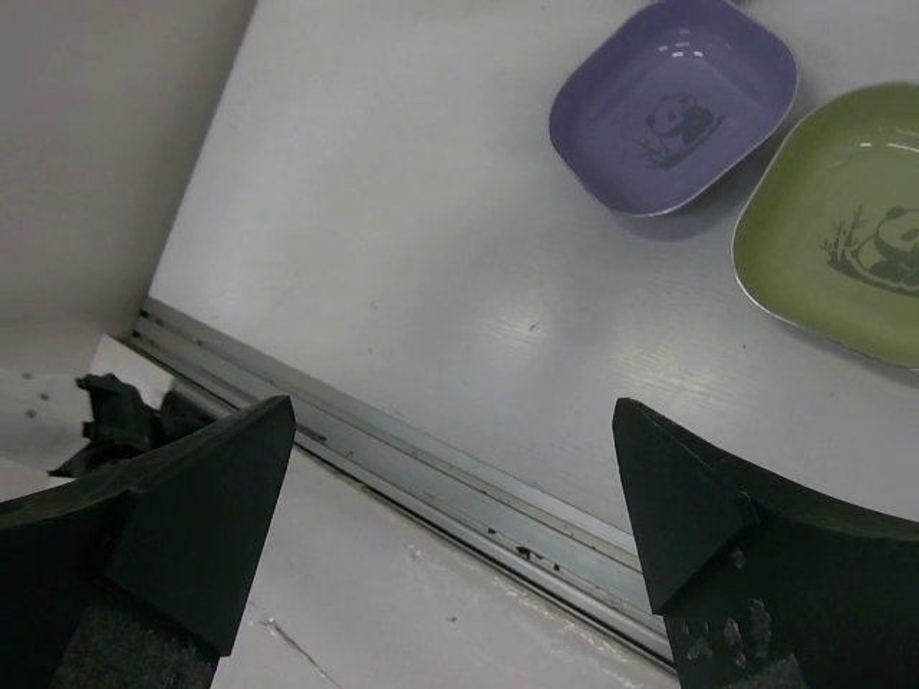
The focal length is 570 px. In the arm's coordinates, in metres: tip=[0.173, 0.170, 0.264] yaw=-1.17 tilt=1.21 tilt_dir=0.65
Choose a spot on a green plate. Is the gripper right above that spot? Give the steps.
Green plate: at (827, 226)
Going straight down, the gripper lands at: (679, 460)
Error right in the image ≈ 0.097 m
Error up in the image ≈ 0.134 m
Image right, in the arm's axes = (cos(yaw), sin(yaw)) = (cos(-1.17), sin(-1.17)) = (0.390, -0.921)
Image up, in the arm's axes = (-sin(yaw), cos(yaw)) = (0.921, 0.390)
Move = error right * image right + error up * image up = 0.097 * (0.390, -0.921) + 0.134 * (0.921, 0.390) = (0.161, -0.037) m
Goal = tip + move = (0.173, 0.170) + (0.161, -0.037) = (0.334, 0.133) m
Length of the move = sqrt(0.161^2 + (-0.037)^2) = 0.165 m
Lined up (within 0.02 m)? 0.165 >= 0.02, so no
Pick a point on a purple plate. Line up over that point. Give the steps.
Purple plate: at (691, 85)
Going straight down, the gripper lands at: (679, 460)
Error right in the image ≈ 0.032 m
Error up in the image ≈ 0.258 m
Image right, in the arm's axes = (cos(yaw), sin(yaw)) = (cos(-1.17), sin(-1.17)) = (0.390, -0.921)
Image up, in the arm's axes = (-sin(yaw), cos(yaw)) = (0.921, 0.390)
Move = error right * image right + error up * image up = 0.032 * (0.390, -0.921) + 0.258 * (0.921, 0.390) = (0.250, 0.071) m
Goal = tip + move = (0.173, 0.170) + (0.250, 0.071) = (0.423, 0.241) m
Length of the move = sqrt(0.250^2 + 0.071^2) = 0.260 m
Lined up before the move (within 0.02 m)? 0.260 >= 0.02, so no
